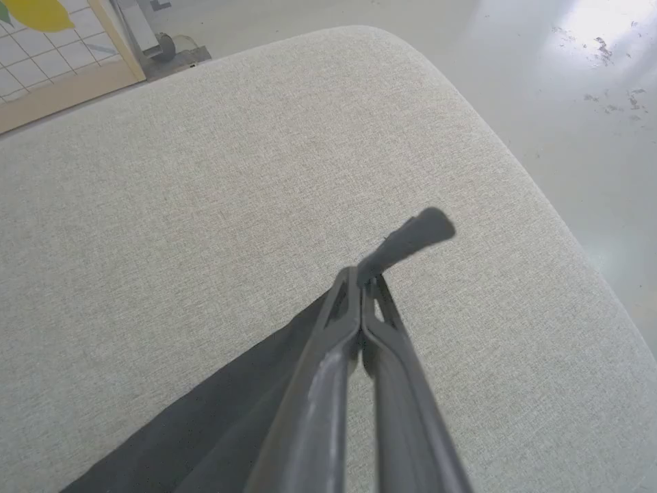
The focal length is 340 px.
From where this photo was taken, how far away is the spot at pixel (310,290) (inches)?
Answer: The spot at pixel (310,290) sits about 9.4 in away.
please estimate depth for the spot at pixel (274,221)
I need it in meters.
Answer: 0.261 m or so.
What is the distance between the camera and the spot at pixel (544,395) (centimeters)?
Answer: It's about 21.0 cm away.
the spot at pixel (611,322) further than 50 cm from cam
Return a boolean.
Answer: False
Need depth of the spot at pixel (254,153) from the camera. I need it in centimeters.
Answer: The depth is 28.9 cm.
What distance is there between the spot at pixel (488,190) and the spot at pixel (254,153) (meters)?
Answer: About 0.198 m apart.
